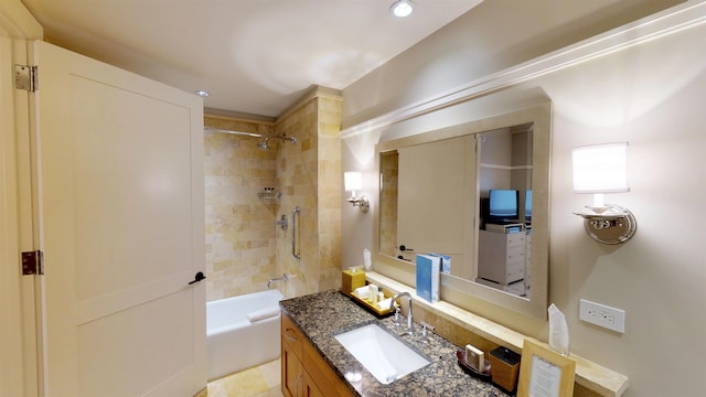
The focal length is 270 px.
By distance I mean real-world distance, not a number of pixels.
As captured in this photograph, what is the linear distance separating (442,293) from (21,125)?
2.44m

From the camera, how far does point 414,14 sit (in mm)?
1528

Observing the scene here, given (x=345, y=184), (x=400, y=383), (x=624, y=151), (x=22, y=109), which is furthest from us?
(x=345, y=184)

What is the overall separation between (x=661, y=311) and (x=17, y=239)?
9.04 feet

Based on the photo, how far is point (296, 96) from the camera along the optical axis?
2.84 meters

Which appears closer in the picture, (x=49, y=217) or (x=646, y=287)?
(x=646, y=287)

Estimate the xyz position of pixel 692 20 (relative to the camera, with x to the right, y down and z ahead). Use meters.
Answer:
(1.04, -0.55, 0.85)

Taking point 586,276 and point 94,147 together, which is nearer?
point 586,276

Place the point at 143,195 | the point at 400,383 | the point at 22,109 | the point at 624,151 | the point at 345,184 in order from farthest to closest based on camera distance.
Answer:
the point at 345,184 → the point at 143,195 → the point at 22,109 → the point at 400,383 → the point at 624,151

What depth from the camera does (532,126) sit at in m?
1.23

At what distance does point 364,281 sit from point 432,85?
1.47m

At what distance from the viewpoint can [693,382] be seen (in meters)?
0.86

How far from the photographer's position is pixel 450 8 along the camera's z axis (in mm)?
1471

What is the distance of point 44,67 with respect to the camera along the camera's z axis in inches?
56.7

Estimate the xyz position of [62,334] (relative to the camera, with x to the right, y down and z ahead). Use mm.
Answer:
(-1597, 749, 1511)

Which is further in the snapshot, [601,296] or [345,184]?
[345,184]

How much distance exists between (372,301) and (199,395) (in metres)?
1.65

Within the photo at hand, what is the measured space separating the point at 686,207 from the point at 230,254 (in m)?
3.81

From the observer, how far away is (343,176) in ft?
8.78

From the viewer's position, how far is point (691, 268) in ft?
2.83

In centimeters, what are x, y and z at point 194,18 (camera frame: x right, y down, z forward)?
(-91, -104, 159)

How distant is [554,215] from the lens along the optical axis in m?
1.17

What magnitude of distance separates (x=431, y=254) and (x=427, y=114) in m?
0.90
